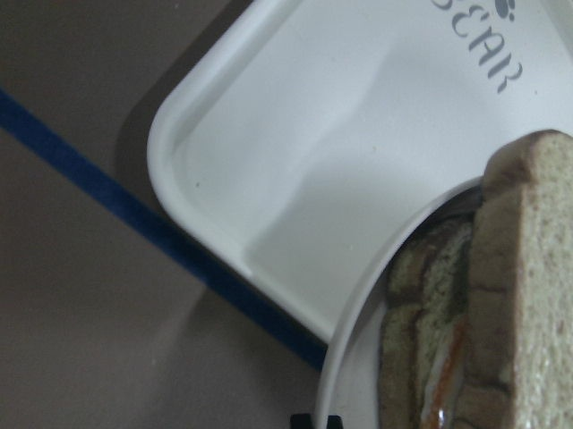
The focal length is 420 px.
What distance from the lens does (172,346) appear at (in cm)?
16.9

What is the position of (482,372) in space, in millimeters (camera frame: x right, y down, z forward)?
(55, 44, 118)

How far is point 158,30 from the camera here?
0.16 m

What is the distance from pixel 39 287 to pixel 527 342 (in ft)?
0.52

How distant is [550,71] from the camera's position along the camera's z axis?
0.27 m

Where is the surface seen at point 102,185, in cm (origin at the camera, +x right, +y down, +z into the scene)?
(-6.9, -1.2, 15.6)

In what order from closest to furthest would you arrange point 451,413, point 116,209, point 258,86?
point 451,413 → point 116,209 → point 258,86

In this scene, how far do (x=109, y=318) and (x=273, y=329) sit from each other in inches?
2.74

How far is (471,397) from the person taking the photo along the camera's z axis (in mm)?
118

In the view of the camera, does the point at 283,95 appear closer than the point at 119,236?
No

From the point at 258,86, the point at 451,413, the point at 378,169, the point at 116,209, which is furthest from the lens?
the point at 378,169

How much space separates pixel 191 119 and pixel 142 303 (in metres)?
0.07

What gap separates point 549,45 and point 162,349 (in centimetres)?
29.7

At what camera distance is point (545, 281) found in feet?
0.39

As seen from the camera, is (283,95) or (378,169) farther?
(378,169)

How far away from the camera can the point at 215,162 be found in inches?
6.79

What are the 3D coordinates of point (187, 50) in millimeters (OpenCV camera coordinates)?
(-40, -68, 169)

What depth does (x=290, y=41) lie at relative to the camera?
187 mm

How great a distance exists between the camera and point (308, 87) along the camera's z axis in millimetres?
192

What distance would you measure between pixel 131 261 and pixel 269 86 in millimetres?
94

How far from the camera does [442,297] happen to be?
0.15 meters

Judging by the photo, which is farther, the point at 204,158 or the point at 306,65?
the point at 306,65

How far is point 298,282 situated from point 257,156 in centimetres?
6.0
